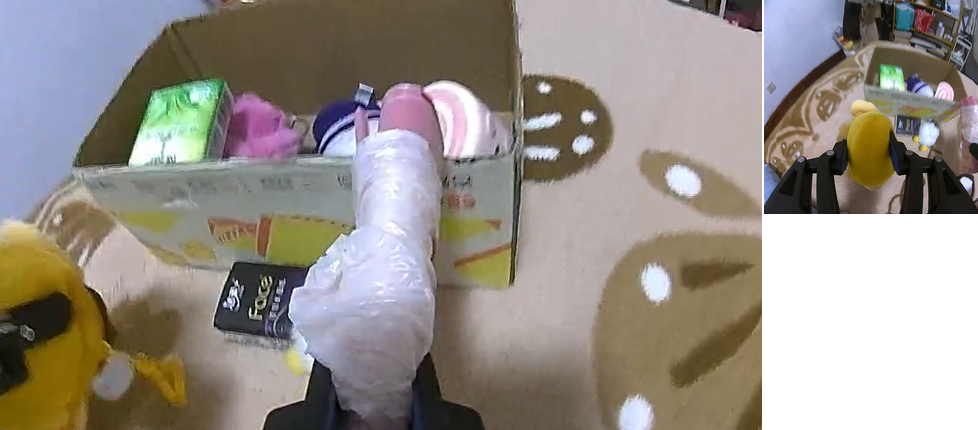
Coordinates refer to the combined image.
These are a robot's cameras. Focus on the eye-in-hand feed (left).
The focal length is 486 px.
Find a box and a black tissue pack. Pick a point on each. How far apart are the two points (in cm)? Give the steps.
Box: pixel (297, 194), depth ≈ 21.6 cm
Black tissue pack: pixel (260, 308), depth ≈ 26.6 cm
Gap in the image plane ≈ 6.5 cm
Depth gap = 26.6 − 21.6 = 5.0 cm
Straight-line distance = √(gap in the image plane² + depth gap²) = √(6.5² + 5.0²) = 8.2 cm
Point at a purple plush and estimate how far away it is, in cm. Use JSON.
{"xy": [339, 122], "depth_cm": 29.4}
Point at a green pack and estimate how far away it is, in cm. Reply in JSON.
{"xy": [178, 122], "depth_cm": 25.6}
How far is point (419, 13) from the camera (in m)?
0.27
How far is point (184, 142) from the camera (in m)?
0.25
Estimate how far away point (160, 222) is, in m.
0.27
